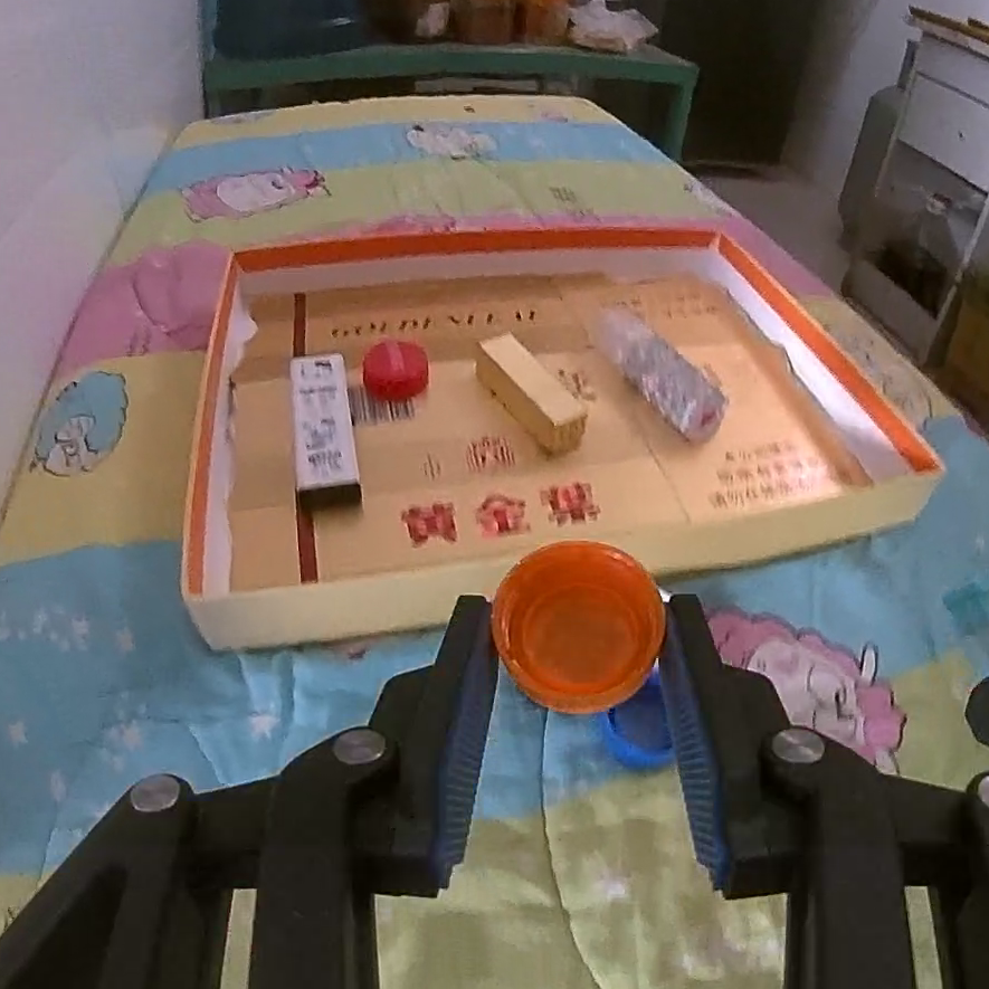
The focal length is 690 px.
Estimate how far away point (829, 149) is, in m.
2.198
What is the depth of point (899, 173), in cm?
142.1
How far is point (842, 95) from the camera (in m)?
2.075
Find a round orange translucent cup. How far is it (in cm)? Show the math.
Pixel: (579, 612)
Edges: (578, 541), (578, 713)
Size in the image = 713 − 541 = 172 px
Physical size ≈ 3.1 cm
Depth = focal length × physical size ÷ size in the image = 690 × 3.1 ÷ 172 = 12.4 cm
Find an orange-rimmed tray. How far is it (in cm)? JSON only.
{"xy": [809, 460], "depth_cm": 31.2}
